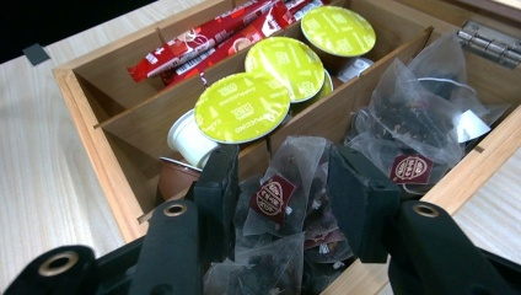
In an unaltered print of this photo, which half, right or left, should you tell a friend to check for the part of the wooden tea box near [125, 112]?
Left
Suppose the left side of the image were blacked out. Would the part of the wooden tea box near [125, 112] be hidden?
Yes
